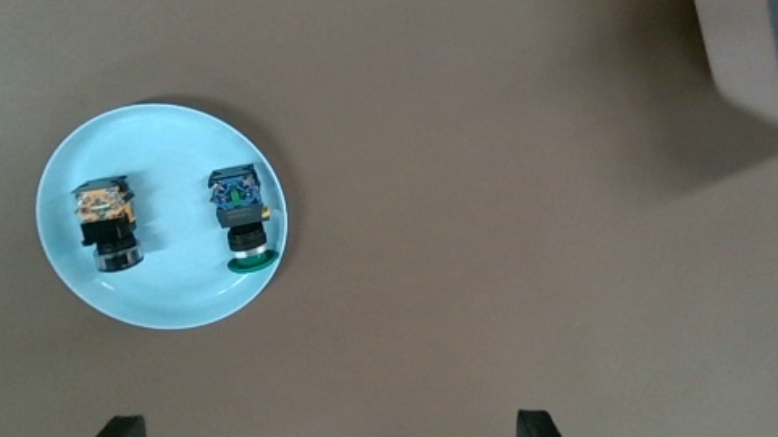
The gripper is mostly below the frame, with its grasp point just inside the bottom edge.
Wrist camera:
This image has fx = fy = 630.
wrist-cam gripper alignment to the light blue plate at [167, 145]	Left: 14.7cm and up: 6.8cm.
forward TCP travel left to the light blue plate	31.3cm.
